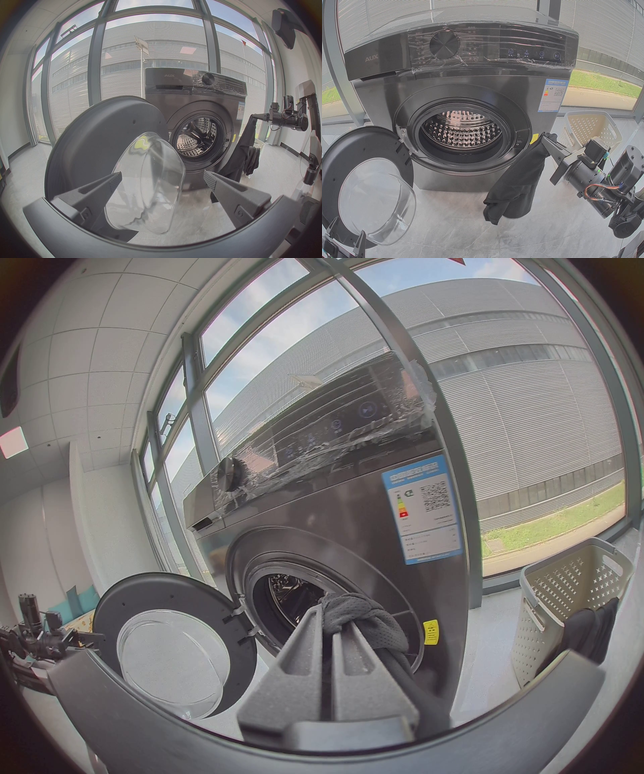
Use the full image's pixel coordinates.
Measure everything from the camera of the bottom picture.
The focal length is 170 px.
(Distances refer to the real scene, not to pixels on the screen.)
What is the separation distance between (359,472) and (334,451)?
0.036m

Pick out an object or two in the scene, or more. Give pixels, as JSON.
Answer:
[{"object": "laundry basket", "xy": [537, 621]}]

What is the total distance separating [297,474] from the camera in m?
0.219

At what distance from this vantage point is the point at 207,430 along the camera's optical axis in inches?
50.25

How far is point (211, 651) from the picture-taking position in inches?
13.02

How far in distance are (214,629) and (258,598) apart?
0.148 meters

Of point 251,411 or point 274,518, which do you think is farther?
point 251,411

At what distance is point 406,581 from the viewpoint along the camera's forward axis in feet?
0.648

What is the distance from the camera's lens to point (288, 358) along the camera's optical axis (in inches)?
34.15

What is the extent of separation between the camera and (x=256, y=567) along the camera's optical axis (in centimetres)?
32.9

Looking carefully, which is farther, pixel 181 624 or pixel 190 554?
pixel 190 554

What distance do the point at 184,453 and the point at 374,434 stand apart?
233.7cm

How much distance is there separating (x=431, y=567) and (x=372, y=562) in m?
0.073

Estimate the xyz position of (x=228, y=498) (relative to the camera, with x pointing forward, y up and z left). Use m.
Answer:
(0.289, 0.030, 0.168)

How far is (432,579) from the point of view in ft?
0.595

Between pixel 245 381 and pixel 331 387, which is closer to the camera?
pixel 331 387

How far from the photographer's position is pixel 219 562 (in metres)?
0.398

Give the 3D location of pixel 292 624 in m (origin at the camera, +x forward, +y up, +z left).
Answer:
(0.463, -0.327, 0.089)
